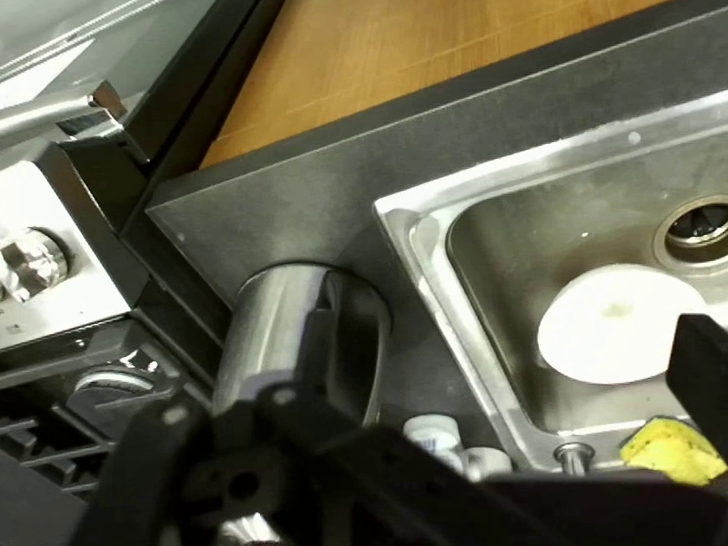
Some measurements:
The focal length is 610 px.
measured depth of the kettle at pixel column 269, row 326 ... 20.8 in.
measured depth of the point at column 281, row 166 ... 19.3 in.
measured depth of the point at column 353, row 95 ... 23.6 in.
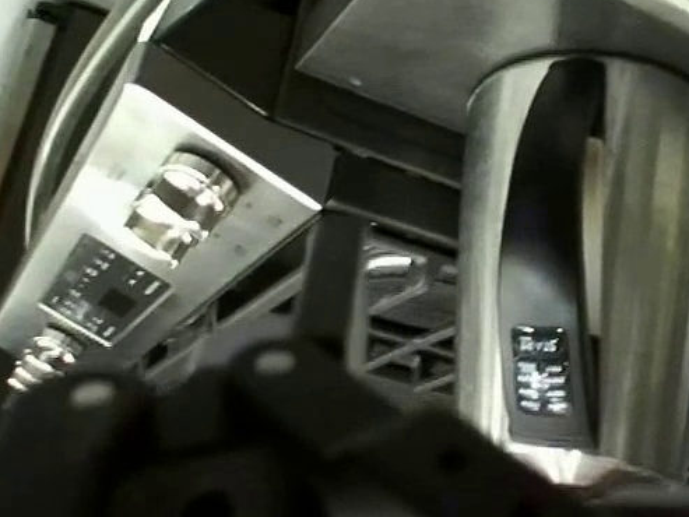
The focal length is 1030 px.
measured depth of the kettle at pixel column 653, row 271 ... 20.3 in.
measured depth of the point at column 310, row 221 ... 25.3 in.
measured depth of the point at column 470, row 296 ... 22.8 in.
